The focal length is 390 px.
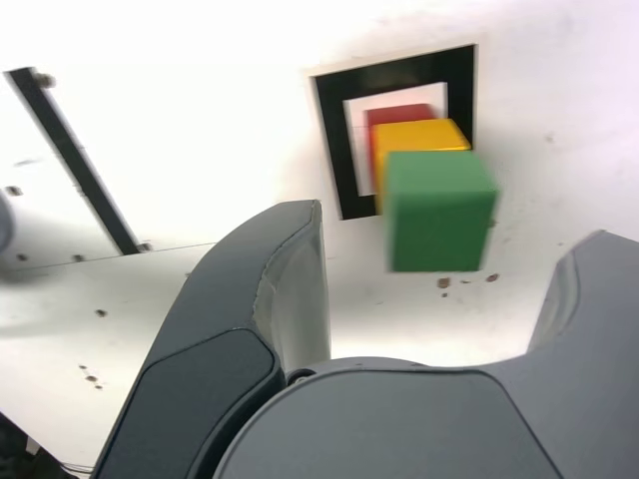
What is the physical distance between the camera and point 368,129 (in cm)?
25.4

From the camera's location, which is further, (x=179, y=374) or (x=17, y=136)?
(x=17, y=136)

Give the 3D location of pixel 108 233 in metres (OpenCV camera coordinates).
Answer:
(-0.170, -0.006, 0.316)

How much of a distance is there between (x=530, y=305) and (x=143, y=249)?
1.107 feet

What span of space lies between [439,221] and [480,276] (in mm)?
194

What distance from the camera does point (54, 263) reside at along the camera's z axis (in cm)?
33.9

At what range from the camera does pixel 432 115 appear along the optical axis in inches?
9.77

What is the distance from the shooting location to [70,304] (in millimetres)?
369

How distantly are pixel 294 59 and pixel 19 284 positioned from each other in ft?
1.066

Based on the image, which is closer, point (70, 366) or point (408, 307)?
point (408, 307)

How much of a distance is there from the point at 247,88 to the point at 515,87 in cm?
16.6

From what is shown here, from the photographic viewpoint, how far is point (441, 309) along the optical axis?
13.74 inches

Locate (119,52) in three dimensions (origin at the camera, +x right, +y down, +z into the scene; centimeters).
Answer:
(-12.1, -11.5, 23.6)

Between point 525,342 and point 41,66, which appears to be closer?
point 41,66

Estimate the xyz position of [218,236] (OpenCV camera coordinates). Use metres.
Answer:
(-0.079, -0.003, 0.313)

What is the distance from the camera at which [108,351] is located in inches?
16.04

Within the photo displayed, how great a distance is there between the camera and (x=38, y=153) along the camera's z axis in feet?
0.911

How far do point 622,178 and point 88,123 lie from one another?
1.212 feet

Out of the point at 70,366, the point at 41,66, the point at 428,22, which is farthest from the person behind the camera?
the point at 70,366

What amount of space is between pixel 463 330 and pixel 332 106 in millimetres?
241

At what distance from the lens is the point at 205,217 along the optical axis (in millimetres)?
303

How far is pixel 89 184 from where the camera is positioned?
291 millimetres

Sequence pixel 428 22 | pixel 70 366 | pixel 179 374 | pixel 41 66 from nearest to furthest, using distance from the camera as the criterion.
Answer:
pixel 179 374, pixel 428 22, pixel 41 66, pixel 70 366
